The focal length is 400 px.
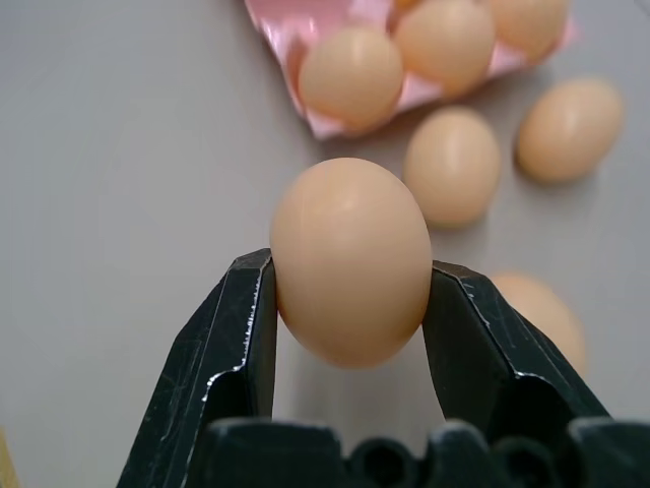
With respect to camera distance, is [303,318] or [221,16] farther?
[221,16]

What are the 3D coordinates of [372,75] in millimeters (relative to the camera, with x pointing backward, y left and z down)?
(-161, -21, -68)

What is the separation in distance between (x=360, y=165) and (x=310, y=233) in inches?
0.83

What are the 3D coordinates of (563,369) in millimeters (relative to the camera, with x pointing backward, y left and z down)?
(-61, -38, 20)

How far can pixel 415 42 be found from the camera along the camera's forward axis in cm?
17.2

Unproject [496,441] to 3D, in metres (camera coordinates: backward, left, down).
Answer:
(-0.064, -0.028, 0.032)

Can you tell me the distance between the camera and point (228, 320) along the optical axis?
6.6 cm

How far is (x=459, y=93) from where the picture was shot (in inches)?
7.00

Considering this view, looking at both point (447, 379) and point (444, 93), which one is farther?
point (444, 93)

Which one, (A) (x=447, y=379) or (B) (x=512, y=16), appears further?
(B) (x=512, y=16)

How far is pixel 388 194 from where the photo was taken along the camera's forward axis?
8.7 cm

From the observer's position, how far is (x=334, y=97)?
0.164 meters

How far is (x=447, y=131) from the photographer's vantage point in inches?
6.53

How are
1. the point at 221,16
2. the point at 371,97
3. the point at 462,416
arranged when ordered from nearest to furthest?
1. the point at 462,416
2. the point at 371,97
3. the point at 221,16

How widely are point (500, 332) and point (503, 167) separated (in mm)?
151

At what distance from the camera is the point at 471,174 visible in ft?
0.529

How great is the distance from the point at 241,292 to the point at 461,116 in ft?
0.446

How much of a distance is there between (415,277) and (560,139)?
13.3cm

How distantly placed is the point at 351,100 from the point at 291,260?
3.98 inches

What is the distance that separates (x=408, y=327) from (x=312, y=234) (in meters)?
0.029

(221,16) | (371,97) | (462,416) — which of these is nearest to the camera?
(462,416)

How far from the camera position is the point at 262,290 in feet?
0.246

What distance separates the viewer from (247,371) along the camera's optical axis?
2.33 inches
